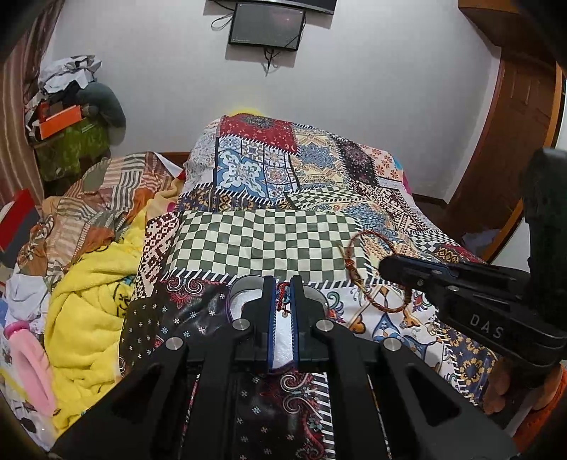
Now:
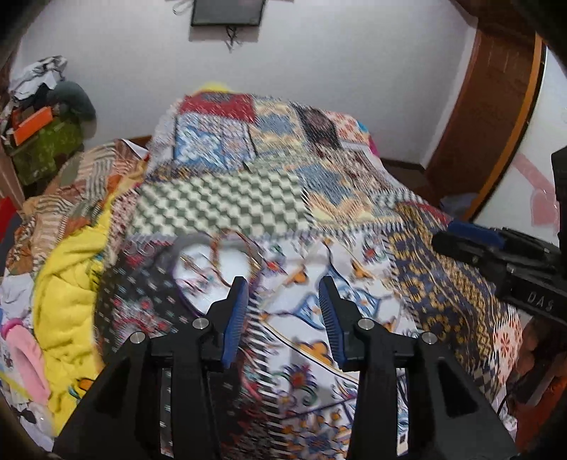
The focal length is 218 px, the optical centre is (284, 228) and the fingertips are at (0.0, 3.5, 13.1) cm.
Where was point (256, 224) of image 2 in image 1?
[315, 269]
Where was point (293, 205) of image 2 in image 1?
[352, 250]
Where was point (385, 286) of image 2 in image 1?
[429, 333]
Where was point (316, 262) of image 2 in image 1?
[372, 311]
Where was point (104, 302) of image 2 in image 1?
[135, 335]
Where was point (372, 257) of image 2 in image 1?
[420, 304]
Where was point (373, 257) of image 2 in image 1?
[420, 305]
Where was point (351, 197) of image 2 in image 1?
[399, 241]
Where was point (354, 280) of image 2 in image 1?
[404, 327]
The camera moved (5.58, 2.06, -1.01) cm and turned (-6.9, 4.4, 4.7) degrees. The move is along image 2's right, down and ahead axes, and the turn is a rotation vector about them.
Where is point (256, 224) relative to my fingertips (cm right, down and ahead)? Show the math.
Match in image 1: (315, 269)
Lens distortion: small
Corrected for the turn = (315, 269) rotated by (6.9, -4.4, -4.7) degrees = (300, 240)
Disparity in x = 300 - 256 = 44 px
Pixels from centre = 300 - 284 = 16 px
Depth = (focal length * move right - pixels from centre * move ahead) / disparity = (218 * 5.58 - 16 * (-1.01)) / 44 = (1216.44 - (-16.16)) / 44 = 1232.6 / 44 = 28.0 cm
Right of the camera = (x - centre x) * depth / focal length = (256 - 284) * 28.0 / 218 = -3.6 cm
Down from the camera = (y - centre y) * depth / focal length = (224 - 228) * 28.0 / 218 = -0.5 cm
Offset = (right, down, depth) - fingertips = (-3.6, -0.5, 28.0) - (0.0, 3.5, 13.1) = (-3.6, -4.0, 14.9) cm
Between the fingers? no
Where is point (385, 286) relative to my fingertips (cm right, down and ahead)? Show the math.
Match in image 1: (429, 333)
Lens distortion: too large to triangulate
Depth by eye: about 26.5 cm
Right of the camera: about 13.6 cm
Down from the camera: about 7.9 cm
Offset = (right, down, depth) - fingertips = (13.6, 7.9, 26.5) - (0.0, 3.5, 13.1) = (13.6, 4.4, 13.4) cm
Between the fingers? no
